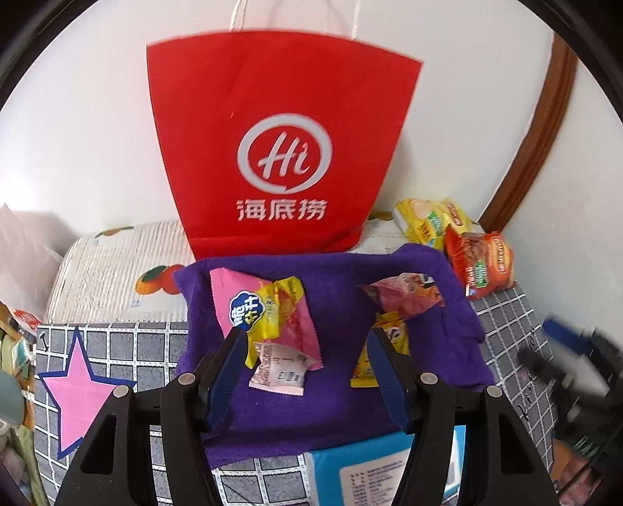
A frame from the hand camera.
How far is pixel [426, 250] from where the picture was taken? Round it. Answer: About 32 cm.
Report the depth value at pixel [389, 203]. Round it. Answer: About 43 cm.
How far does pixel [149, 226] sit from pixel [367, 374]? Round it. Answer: ~38 cm
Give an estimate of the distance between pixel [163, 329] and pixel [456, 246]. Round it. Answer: About 41 cm, straight-line.
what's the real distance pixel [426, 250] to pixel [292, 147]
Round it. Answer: Roughly 24 cm.
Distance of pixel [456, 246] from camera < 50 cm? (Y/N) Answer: Y
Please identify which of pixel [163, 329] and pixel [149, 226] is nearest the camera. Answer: Pixel [163, 329], by the look of it.
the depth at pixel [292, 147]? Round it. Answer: The camera is 19 cm from pixel [292, 147].
